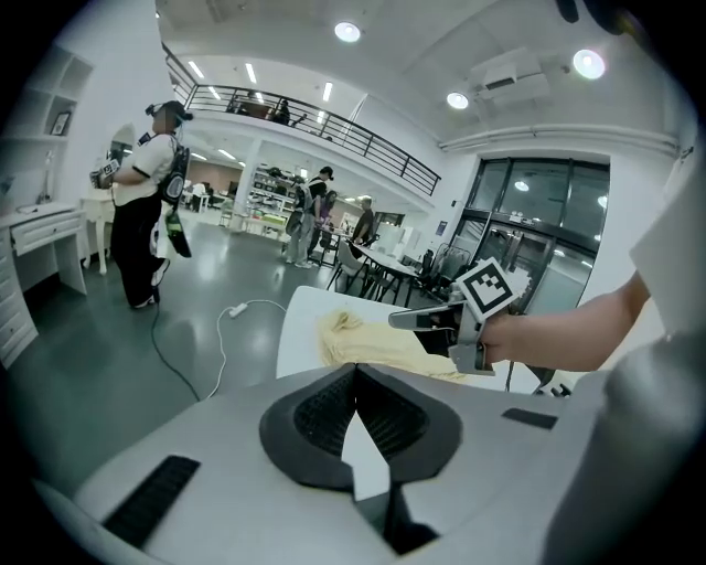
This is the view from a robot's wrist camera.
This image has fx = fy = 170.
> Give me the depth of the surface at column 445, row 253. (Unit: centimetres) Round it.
434
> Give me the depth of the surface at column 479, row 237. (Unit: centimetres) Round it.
380
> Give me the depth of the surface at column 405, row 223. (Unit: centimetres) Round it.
639
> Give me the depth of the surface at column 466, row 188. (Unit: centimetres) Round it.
401
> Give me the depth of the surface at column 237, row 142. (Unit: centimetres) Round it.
338
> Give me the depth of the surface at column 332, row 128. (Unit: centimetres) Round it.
348
